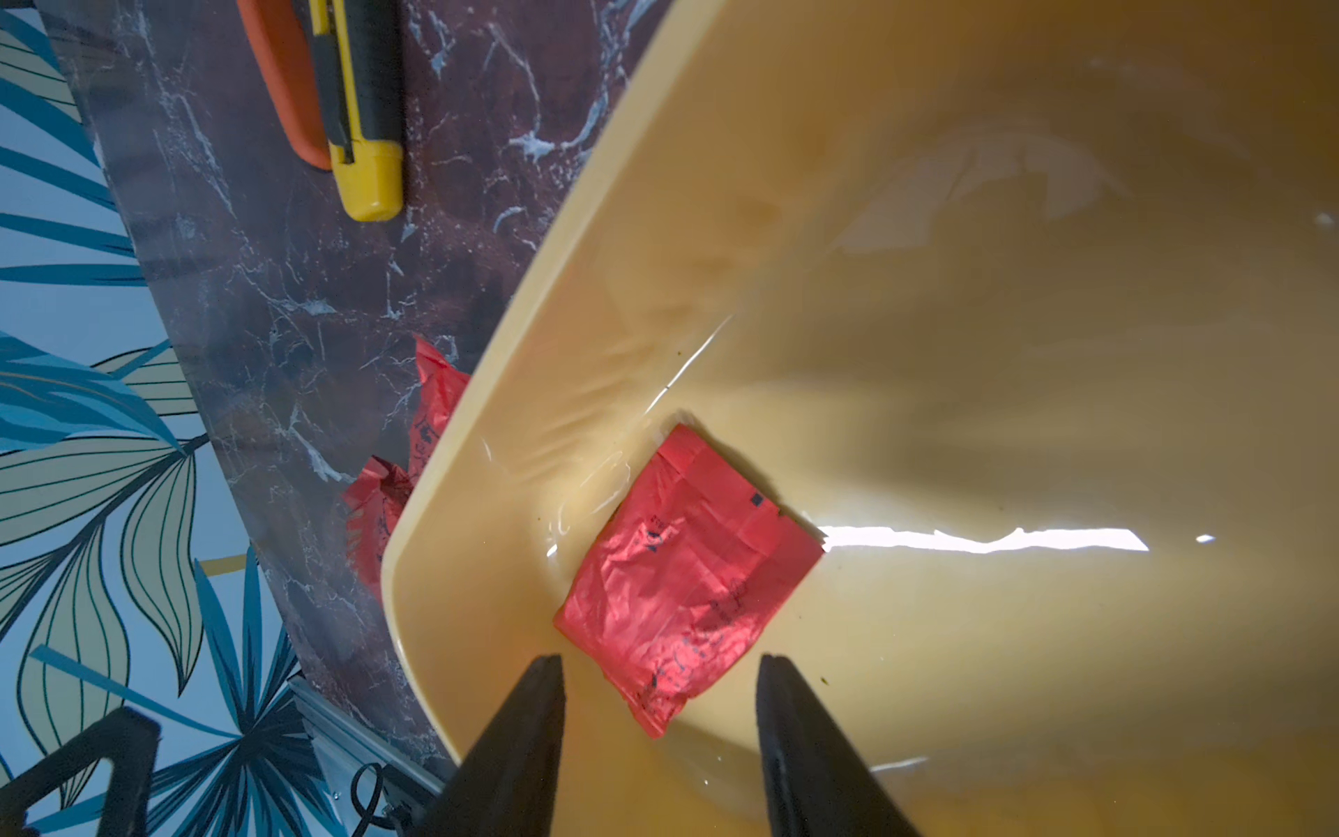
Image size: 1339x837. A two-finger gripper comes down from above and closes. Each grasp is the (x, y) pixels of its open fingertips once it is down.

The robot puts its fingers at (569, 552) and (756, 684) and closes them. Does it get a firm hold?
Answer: Yes

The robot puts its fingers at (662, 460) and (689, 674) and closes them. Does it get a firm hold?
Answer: No

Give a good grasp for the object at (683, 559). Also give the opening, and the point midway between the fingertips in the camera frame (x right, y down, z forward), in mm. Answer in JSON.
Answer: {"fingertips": [[593, 500], [762, 675]], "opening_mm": 78, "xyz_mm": [5, 55, 162]}

